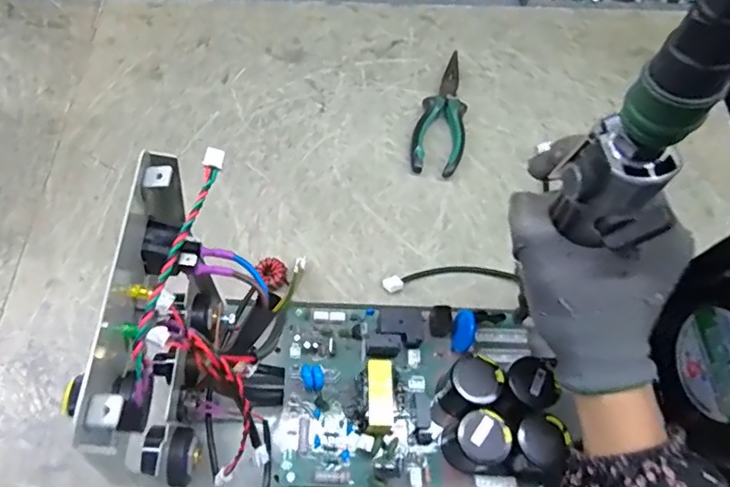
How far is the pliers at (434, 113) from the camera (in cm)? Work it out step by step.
Edge pixels: (457, 51), (414, 173)
Physical size parallel to the image plane: about 13.6 cm
Size in pixels = sqrt((457 - 414)^2 + (173 - 51)^2) = 129 px
Focal length: about 520 px
Distance from the camera = focal length * physical size / size in pixels = 520 * 13.6 / 129 = 54.8 cm
